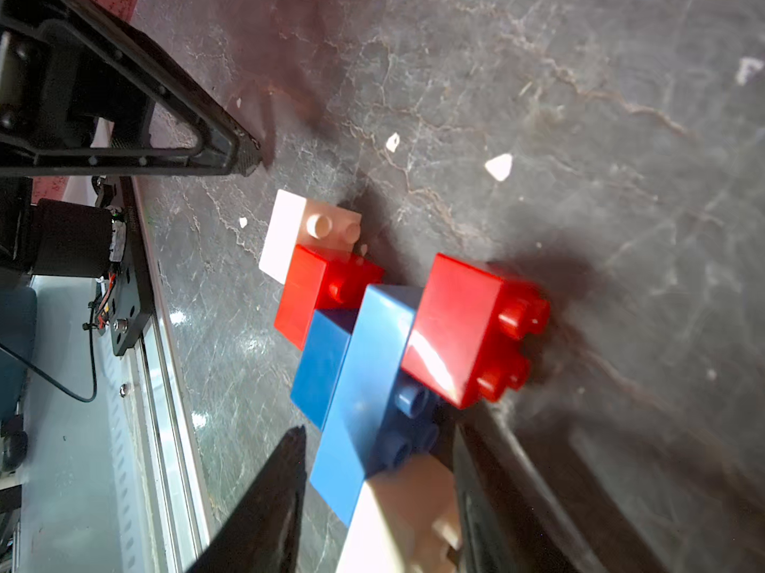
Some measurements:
What side-to-side motion aligns the claw with the small blue brick seen at (325, 360)?

Left 1.7 cm.

Move the jaws to point at the white brick seen at (290, 227): how far each way?
(A) left 3.3 cm, up 3.3 cm (B) right 3.3 cm, down 3.3 cm (C) left 3.3 cm, down 3.3 cm (D) right 3.3 cm, up 3.3 cm

(A) left 3.3 cm, up 3.3 cm

Report fingertip-to-red brick seen at (312, 288) range.
(A) 5.4 cm (B) 10.1 cm

(A) 5.4 cm

